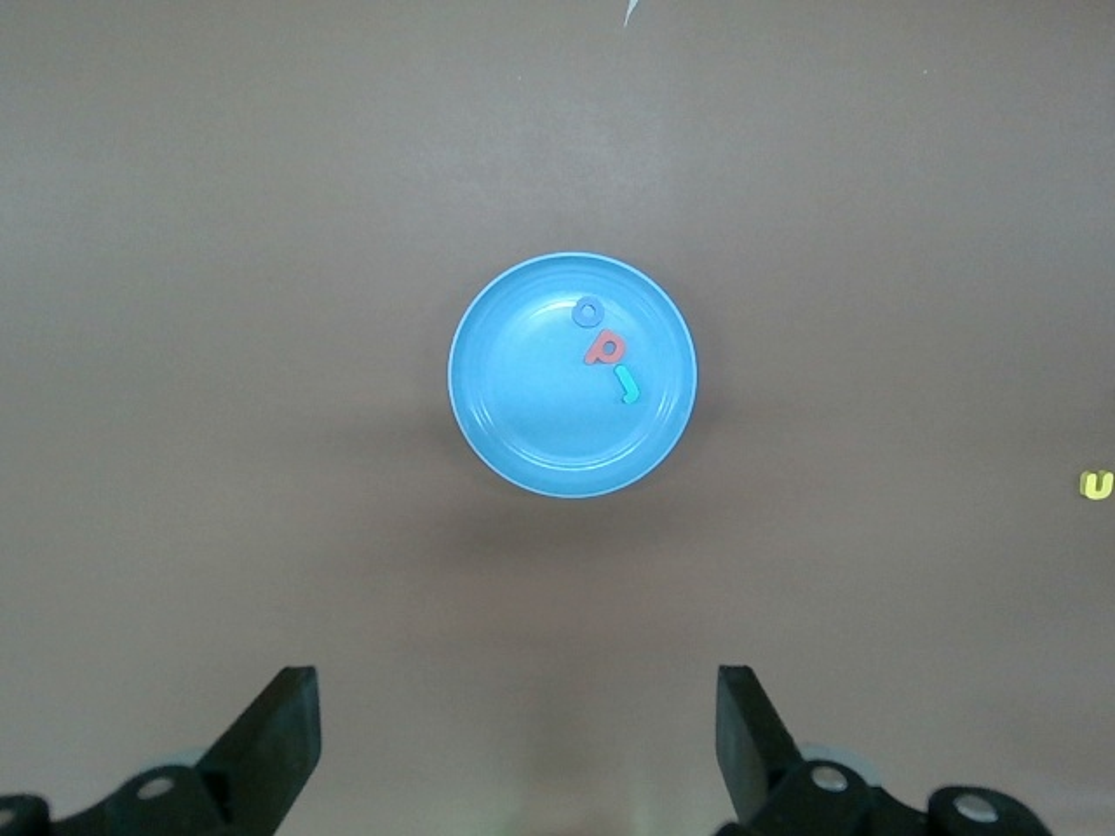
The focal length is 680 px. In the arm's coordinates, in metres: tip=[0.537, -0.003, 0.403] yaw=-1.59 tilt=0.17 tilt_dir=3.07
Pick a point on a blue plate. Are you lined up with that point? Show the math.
Blue plate: pixel (570, 356)
Going straight down, the gripper lands at: (553, 378)
Error right in the picture: about 0.015 m
Error up in the picture: about 0.018 m
Picture right, in the arm's axes = (cos(yaw), sin(yaw)) = (cos(-1.59), sin(-1.59)) = (-0.019, -1.000)
Picture up, in the arm's axes = (-sin(yaw), cos(yaw)) = (1.000, -0.019)
Move = error right * picture right + error up * picture up = 0.015 * (-0.019, -1.000) + 0.018 * (1.000, -0.019) = (0.018, -0.015) m
Goal = tip + move = (0.537, -0.003) + (0.018, -0.015) = (0.555, -0.018) m
Distance to move = sqrt(0.018^2 + (-0.015)^2) = 0.023 m
Lined up (within 0.02 m)? 0.023 >= 0.02, so no
